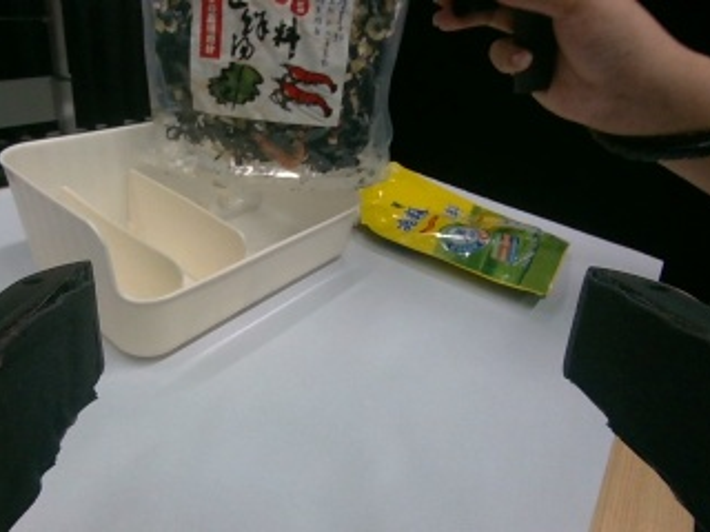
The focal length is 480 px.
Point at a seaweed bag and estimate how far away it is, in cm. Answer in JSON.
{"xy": [269, 69], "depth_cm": 30.5}
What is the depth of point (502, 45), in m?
0.321
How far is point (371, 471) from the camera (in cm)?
24.1
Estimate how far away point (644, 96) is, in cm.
29.6
